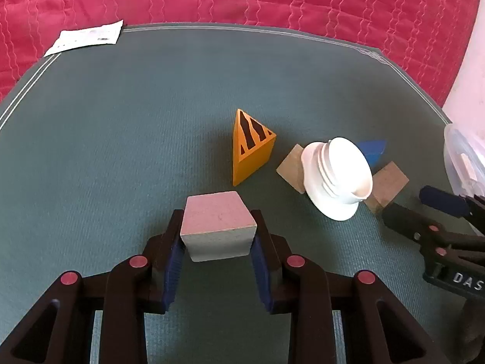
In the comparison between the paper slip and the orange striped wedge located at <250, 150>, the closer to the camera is the orange striped wedge.
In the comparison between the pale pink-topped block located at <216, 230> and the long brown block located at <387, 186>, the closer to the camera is the pale pink-topped block.
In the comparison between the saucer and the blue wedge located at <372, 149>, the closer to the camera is the saucer.
